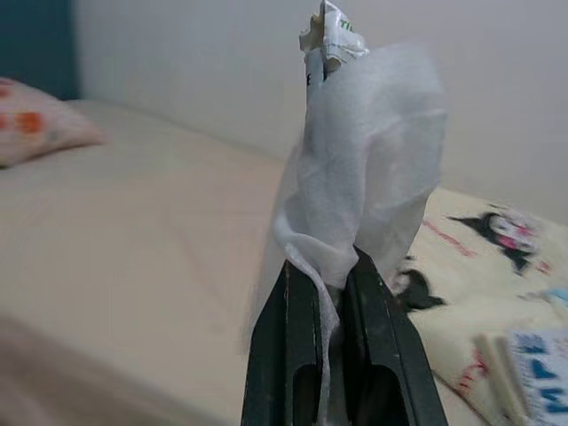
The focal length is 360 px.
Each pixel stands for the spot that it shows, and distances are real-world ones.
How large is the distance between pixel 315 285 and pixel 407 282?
0.64 m

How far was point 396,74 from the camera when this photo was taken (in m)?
0.09

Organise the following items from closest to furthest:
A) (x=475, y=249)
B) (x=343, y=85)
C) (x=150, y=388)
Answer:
1. (x=343, y=85)
2. (x=150, y=388)
3. (x=475, y=249)

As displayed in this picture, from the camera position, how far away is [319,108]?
0.09 metres

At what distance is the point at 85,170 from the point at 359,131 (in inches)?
37.43

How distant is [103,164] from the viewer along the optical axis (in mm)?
920

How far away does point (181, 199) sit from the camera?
0.85 metres

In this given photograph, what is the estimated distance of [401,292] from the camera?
2.123 feet

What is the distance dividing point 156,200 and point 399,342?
2.723 ft

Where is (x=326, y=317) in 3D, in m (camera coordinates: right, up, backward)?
(0.009, -0.023, -0.077)

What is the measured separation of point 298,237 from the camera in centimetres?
8.4

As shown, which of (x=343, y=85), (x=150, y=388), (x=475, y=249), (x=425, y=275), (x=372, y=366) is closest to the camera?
(x=372, y=366)

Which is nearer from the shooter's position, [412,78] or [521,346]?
[412,78]

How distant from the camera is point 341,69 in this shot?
9.3 centimetres

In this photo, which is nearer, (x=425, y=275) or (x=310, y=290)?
(x=310, y=290)

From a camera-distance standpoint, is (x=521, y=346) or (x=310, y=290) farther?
(x=521, y=346)

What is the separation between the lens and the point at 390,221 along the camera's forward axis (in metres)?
0.10

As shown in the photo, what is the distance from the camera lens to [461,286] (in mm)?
682

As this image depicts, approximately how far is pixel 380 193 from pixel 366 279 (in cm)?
2.6

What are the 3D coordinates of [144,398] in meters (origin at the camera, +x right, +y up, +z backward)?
(-0.188, -0.254, -0.477)

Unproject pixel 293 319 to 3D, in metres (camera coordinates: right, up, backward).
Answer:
(0.002, -0.021, -0.070)

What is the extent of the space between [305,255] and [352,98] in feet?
0.13
